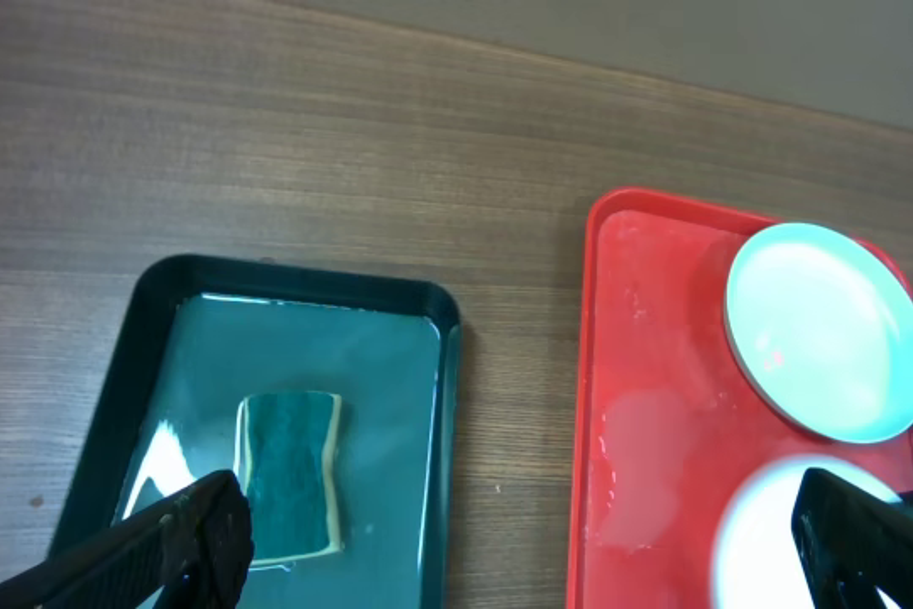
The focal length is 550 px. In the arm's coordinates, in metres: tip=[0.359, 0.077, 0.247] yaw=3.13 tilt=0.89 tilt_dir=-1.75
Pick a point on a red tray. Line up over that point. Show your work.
Red tray: pixel (680, 432)
Where the gripper would land: (430, 533)
Error right in the image: about 0.171 m
Error up in the image: about 0.069 m
Image right, in the arm's axes = (cos(yaw), sin(yaw)) = (cos(3.13), sin(3.13)) = (-1.000, 0.012)
Image up, in the arm's axes = (-sin(yaw), cos(yaw)) = (-0.012, -1.000)
Move = error right * image right + error up * image up = 0.171 * (-1.000, 0.012) + 0.069 * (-0.012, -1.000) = (-0.172, -0.067) m
New position = tip + move = (0.359, 0.077) + (-0.172, -0.067) = (0.187, 0.010) m
Distance to move = sqrt((-0.172)^2 + (-0.067)^2) = 0.185 m
Lined up before the move (within 0.02 m)? 0.185 >= 0.02, so no
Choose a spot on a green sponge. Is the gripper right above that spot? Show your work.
Green sponge: pixel (286, 422)
Where the gripper would land: (430, 533)
Error right in the image: about -0.086 m
Error up in the image: about 0.056 m
Image right, in the arm's axes = (cos(yaw), sin(yaw)) = (cos(3.13), sin(3.13)) = (-1.000, 0.012)
Image up, in the arm's axes = (-sin(yaw), cos(yaw)) = (-0.012, -1.000)
Move = error right * image right + error up * image up = -0.086 * (-1.000, 0.012) + 0.056 * (-0.012, -1.000) = (0.085, -0.057) m
New position = tip + move = (0.359, 0.077) + (0.085, -0.057) = (0.444, 0.020) m
Distance to move = sqrt(0.085^2 + (-0.057)^2) = 0.102 m
Lined up (within 0.02 m)? 0.102 >= 0.02, so no
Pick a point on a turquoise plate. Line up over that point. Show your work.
Turquoise plate: pixel (827, 332)
Where the gripper would land: (430, 533)
Error right in the image: about 0.312 m
Error up in the image: about 0.157 m
Image right, in the arm's axes = (cos(yaw), sin(yaw)) = (cos(3.13), sin(3.13)) = (-1.000, 0.012)
Image up, in the arm's axes = (-sin(yaw), cos(yaw)) = (-0.012, -1.000)
Move = error right * image right + error up * image up = 0.312 * (-1.000, 0.012) + 0.157 * (-0.012, -1.000) = (-0.314, -0.153) m
New position = tip + move = (0.359, 0.077) + (-0.314, -0.153) = (0.045, -0.076) m
Distance to move = sqrt((-0.314)^2 + (-0.153)^2) = 0.349 m
Lined up before the move (within 0.02 m)? 0.349 >= 0.02, so no
